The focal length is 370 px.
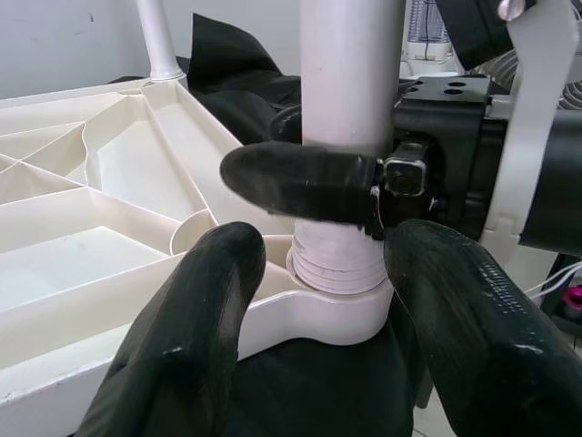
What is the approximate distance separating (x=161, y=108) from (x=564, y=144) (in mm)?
406

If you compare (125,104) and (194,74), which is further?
(194,74)

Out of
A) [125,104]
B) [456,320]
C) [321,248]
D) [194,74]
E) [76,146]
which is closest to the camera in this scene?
[456,320]

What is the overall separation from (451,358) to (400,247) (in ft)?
0.115

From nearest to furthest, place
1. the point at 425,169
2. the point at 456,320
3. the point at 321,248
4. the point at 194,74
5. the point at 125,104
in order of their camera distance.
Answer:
the point at 456,320 < the point at 425,169 < the point at 321,248 < the point at 125,104 < the point at 194,74

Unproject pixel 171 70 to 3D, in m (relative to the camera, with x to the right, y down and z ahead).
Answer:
(-0.153, -0.183, 0.453)

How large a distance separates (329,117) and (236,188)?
0.041 metres

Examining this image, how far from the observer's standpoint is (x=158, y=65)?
17.53 inches

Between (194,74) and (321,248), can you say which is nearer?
(321,248)

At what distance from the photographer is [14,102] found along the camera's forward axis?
1.269 feet

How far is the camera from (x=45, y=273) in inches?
7.98

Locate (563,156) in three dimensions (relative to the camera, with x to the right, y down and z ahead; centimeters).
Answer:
(7.7, -1.8, 10.6)

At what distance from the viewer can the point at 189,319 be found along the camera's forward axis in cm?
6.2

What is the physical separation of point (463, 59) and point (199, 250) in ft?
0.272

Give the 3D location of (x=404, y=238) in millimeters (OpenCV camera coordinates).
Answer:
(28, 5, 96)

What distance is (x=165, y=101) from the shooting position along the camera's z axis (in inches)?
17.03

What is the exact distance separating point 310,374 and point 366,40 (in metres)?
0.138

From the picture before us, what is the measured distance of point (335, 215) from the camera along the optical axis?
0.119 meters

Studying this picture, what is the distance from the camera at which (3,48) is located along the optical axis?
0.461 m

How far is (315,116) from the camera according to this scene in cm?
13.1

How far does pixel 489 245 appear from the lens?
11.8 centimetres

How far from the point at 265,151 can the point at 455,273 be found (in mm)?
77

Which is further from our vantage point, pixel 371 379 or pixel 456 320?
pixel 371 379
